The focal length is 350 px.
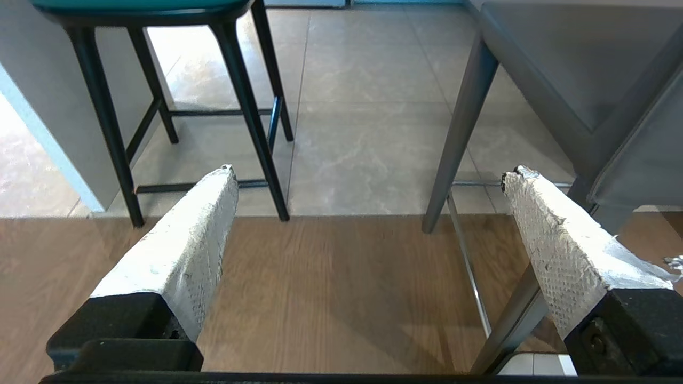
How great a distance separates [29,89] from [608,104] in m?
1.004

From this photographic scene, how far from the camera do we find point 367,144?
1190mm

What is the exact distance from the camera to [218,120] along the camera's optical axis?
127.9cm

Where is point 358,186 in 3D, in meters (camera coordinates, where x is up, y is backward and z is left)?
(0.031, -1.051, -0.051)

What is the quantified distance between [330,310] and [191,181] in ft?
1.954

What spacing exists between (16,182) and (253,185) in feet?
2.555

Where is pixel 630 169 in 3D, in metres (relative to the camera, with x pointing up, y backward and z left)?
(0.021, -0.271, -0.228)

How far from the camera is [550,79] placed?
37.1cm

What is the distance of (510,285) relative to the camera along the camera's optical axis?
829mm

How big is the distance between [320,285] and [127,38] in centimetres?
97.0

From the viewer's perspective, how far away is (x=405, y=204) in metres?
1.000

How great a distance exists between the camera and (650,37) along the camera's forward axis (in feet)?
1.471

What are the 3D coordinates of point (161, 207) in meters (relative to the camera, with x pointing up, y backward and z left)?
(-0.031, -0.981, 0.515)

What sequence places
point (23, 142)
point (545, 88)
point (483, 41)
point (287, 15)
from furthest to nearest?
point (287, 15) → point (23, 142) → point (483, 41) → point (545, 88)

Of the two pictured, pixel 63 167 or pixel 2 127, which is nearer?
pixel 63 167

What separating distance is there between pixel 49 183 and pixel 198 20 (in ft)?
2.707

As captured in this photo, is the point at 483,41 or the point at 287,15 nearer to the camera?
the point at 483,41

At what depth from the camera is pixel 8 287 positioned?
2.626 feet

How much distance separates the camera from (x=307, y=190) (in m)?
1.037

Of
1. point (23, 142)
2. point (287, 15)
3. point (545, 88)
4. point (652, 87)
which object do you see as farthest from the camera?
point (287, 15)

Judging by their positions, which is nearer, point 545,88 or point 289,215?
point 545,88

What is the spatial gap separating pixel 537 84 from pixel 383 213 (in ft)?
2.040

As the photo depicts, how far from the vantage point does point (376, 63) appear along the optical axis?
1.625m
